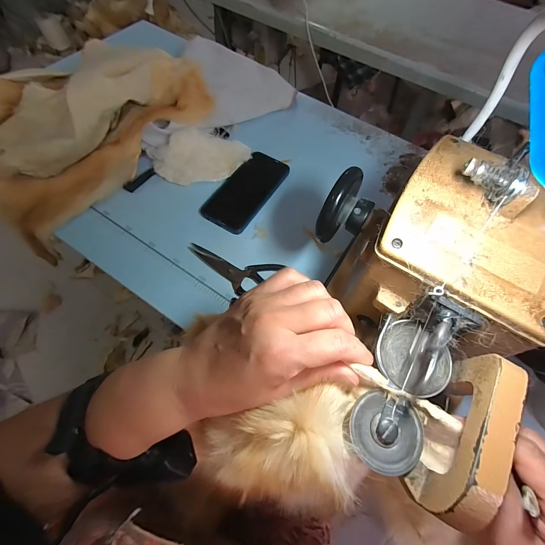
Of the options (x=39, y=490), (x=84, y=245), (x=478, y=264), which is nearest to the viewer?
(x=478, y=264)

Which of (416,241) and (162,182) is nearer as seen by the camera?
(416,241)

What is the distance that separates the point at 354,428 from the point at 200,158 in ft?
1.47

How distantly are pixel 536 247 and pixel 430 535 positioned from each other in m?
0.22

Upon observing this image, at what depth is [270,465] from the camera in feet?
0.67

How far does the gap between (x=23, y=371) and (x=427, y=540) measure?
1.30 metres

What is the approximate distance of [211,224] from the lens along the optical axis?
1.509 feet

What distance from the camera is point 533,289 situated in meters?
0.18

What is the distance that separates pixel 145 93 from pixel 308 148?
0.919ft

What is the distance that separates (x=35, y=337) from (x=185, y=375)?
1203mm

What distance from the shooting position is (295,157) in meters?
0.51

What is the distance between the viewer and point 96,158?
1.607 feet

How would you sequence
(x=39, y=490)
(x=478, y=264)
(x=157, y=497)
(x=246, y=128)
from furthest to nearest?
(x=246, y=128) > (x=157, y=497) > (x=39, y=490) > (x=478, y=264)

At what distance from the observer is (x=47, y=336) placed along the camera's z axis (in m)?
1.13

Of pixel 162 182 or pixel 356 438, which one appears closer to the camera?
pixel 356 438

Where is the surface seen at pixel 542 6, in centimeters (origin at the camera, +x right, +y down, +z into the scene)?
(100.6, -99.1, 91.0)

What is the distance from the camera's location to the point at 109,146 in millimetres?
496

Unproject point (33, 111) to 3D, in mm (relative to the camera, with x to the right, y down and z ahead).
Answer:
(-395, -273, 503)

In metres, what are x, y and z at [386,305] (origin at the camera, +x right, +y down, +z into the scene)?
(0.096, 0.027, 0.231)

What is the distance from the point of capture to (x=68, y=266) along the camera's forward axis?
3.887ft

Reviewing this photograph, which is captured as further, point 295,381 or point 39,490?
point 39,490

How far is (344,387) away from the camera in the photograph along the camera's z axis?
0.709 ft

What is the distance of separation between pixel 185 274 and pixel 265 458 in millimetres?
287
